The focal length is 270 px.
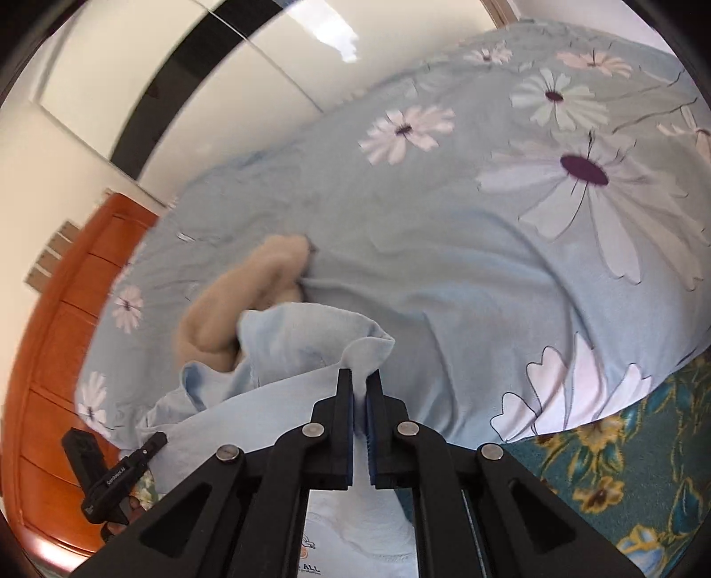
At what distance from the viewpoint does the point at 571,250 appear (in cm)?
13.6

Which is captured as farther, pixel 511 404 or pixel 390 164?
pixel 390 164

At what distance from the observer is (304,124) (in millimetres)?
1066

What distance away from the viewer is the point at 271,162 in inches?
33.91

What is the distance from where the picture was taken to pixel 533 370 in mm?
143

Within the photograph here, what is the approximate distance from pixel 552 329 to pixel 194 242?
0.921 meters

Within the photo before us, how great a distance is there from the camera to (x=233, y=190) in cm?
87.9

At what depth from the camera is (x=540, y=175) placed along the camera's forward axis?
171 mm

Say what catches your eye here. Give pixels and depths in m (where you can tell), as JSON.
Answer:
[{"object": "patterned carpet", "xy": [622, 489]}, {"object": "flowered duvet", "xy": [444, 266], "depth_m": 0.206}]

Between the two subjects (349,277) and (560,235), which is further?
(349,277)

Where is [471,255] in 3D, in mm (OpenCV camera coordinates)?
(90, -39, 194)

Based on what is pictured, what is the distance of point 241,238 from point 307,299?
1.510 feet

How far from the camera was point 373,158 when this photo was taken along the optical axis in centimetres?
42.7

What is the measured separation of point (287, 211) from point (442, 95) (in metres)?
0.405

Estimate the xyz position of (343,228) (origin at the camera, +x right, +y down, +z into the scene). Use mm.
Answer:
(-15, -105, 356)

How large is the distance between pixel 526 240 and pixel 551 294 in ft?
0.140

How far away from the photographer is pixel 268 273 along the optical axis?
1.042ft

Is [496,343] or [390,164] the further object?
[390,164]
